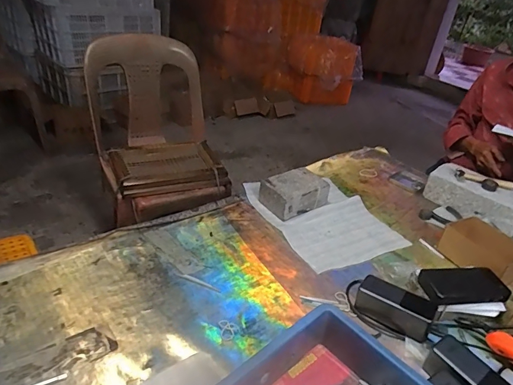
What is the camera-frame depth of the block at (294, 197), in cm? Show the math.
Edges: (262, 205), (324, 180)
True size across the view ≈ 16.4 cm
Size in pixels = √((324 - 262)² + (205 - 180)²) = 67 px
Focal length ≈ 380 px
Distance from the camera = focal length · true size / size in pixels = 380 · 16.4 / 67 = 93.0 cm
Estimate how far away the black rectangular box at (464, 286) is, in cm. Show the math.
Edges: (420, 287), (505, 284)
True size across the view ≈ 15.6 cm
Size in pixels = √((505 - 420)² + (287 - 284)²) = 85 px
Distance from the camera = focal length · true size / size in pixels = 380 · 15.6 / 85 = 69.7 cm
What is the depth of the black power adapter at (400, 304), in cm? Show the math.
Edges: (357, 291), (430, 324)
True size across the view ≈ 14.3 cm
Size in pixels = √((430 - 357)² + (324 - 291)²) = 80 px
Distance from the camera = focal length · true size / size in pixels = 380 · 14.3 / 80 = 67.9 cm
